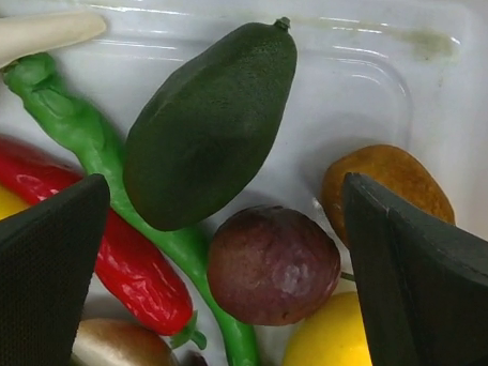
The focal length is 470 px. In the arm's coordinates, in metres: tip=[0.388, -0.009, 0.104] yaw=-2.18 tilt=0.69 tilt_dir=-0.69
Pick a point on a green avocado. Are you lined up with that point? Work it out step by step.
Green avocado: at (203, 131)
Going straight down, the gripper lands at: (222, 156)
Offset right in the picture ≈ -0.007 m
Offset up in the picture ≈ 0.011 m
Picture right, in the arm's axes = (cos(yaw), sin(yaw)) = (cos(-2.18), sin(-2.18)) = (-0.572, -0.820)
Picture up, in the arm's axes = (-sin(yaw), cos(yaw)) = (0.820, -0.572)
Move = offset right · picture right + offset up · picture up = -0.007 · (-0.572, -0.820) + 0.011 · (0.820, -0.572) = (0.013, -0.001) m
Target = tip + move = (0.388, -0.009) + (0.013, -0.001) = (0.401, -0.010) m
Length of the move = √(0.013² + (-0.001)²) = 0.013 m
Lined up (within 0.02 m)? 0.013 < 0.02, so yes
